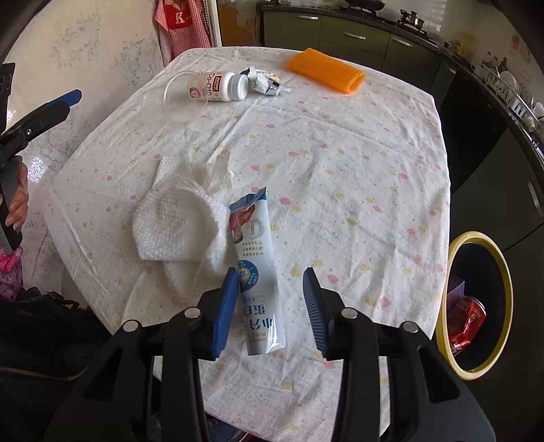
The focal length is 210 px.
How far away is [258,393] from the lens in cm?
11.4

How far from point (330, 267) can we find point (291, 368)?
84mm

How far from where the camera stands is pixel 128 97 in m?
0.721

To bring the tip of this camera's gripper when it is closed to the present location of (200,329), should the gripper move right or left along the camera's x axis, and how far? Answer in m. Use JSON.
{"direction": "left", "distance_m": 0.029}

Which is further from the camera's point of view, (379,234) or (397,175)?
(397,175)

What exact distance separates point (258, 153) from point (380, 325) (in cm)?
19.3

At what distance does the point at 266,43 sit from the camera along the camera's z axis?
1.129 metres

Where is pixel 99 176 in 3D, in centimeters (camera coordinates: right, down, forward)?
(-23.8, -6.4, 21.4)

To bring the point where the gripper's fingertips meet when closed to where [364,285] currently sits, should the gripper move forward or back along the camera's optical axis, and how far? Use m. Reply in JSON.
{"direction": "forward", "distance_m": 0.020}

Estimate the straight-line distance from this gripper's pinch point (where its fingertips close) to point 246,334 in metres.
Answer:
0.038

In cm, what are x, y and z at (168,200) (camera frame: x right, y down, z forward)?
(-9.1, -2.0, 17.1)

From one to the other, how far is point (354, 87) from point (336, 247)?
278mm

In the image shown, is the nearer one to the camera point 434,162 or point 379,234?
point 379,234

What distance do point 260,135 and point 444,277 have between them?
25.1 cm

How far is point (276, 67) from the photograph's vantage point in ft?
1.078

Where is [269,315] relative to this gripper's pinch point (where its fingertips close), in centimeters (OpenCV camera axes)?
(-0.2, 1.7, -1.6)

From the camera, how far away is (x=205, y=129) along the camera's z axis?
238 mm

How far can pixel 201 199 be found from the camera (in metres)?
0.149

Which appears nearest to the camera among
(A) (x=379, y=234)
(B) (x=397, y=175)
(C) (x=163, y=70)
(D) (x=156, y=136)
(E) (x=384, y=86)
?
(A) (x=379, y=234)

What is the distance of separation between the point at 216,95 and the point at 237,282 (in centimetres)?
25.3

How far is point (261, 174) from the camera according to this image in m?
0.201

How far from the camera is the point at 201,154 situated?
0.712 ft

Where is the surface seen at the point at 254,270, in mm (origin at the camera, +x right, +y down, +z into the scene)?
(-9, 30, 127)

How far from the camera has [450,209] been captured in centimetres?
18.3

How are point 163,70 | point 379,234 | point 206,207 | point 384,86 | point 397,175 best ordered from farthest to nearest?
point 163,70 → point 384,86 → point 397,175 → point 379,234 → point 206,207

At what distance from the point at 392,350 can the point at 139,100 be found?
1.621 feet

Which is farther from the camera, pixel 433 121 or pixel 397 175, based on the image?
pixel 433 121
